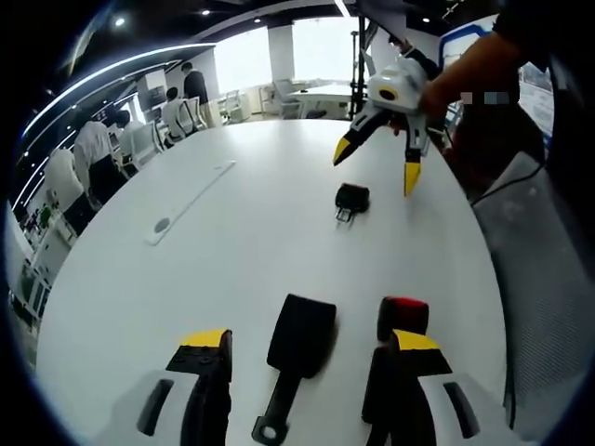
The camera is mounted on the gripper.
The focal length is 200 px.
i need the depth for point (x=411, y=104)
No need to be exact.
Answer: 19 cm.
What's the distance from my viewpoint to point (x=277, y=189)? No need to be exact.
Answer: 36 cm.
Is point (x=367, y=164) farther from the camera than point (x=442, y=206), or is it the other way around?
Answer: Point (x=367, y=164).
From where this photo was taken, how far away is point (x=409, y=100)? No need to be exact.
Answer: 19 cm.
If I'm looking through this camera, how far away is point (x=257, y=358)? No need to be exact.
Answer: 17 cm.
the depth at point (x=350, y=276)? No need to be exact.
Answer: 23 cm.
